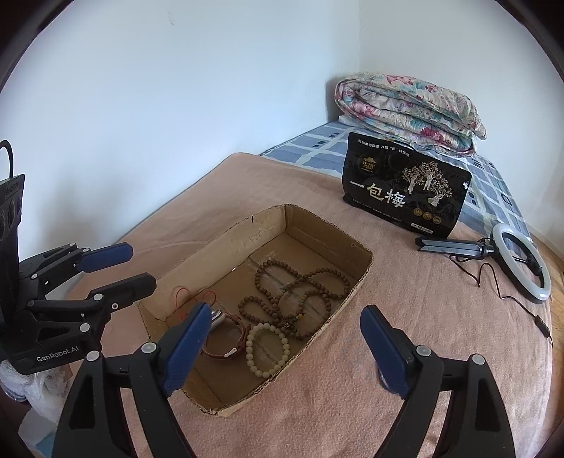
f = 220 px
[request] Is the surface at (265, 278) in front of the surface at (216, 110), as seen from the camera? Write 1 for yes and 0 for no.
[reply] 1
[request] Is the surface at (117, 127) in front of the surface at (298, 375), as seen from the camera? Write 1 for yes and 0 for no.
[reply] 0
[request] Is the surface at (381, 228) in front of the surface at (238, 137), as seen from the camera? Write 1 for yes and 0 for no.
[reply] 1
[request] Estimate the distance that separates the surface at (117, 127) and the surface at (381, 228). Report lengths in metres. Just the number.
[reply] 0.553
[request] For this image, determine the depth of the surface at (351, 371). Report lengths in metres. Just the number.
[reply] 0.209
